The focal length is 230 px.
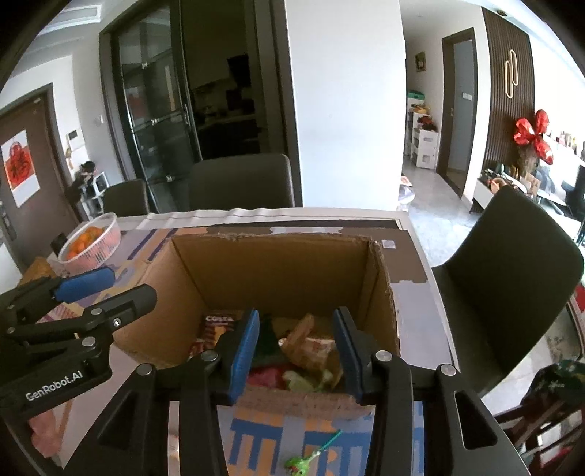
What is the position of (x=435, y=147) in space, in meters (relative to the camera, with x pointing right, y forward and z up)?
(2.010, 2.545, 1.518)

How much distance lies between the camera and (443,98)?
2022 millimetres

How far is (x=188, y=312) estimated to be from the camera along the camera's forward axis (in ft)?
0.893

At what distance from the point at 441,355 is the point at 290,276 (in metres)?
0.236

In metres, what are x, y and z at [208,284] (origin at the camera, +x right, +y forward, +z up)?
(-0.118, 0.285, -0.043)

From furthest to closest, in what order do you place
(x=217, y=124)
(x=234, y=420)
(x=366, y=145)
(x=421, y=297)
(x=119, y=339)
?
(x=217, y=124), (x=366, y=145), (x=421, y=297), (x=234, y=420), (x=119, y=339)

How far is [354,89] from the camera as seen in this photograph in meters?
0.908

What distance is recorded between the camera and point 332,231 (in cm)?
48.2

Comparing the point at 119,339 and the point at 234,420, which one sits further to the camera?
the point at 234,420

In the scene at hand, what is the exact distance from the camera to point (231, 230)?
1.719ft

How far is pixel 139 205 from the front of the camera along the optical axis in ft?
2.292

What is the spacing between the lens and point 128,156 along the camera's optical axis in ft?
4.670

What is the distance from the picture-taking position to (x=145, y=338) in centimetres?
18.2

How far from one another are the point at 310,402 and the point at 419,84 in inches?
171.58

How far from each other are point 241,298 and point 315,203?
1.162m

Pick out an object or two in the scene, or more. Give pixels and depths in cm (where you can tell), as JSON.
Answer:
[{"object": "green candy", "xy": [297, 465]}, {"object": "cardboard box", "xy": [380, 278], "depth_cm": 18.1}]

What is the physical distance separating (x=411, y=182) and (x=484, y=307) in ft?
7.913

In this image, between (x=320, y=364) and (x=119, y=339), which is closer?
(x=119, y=339)
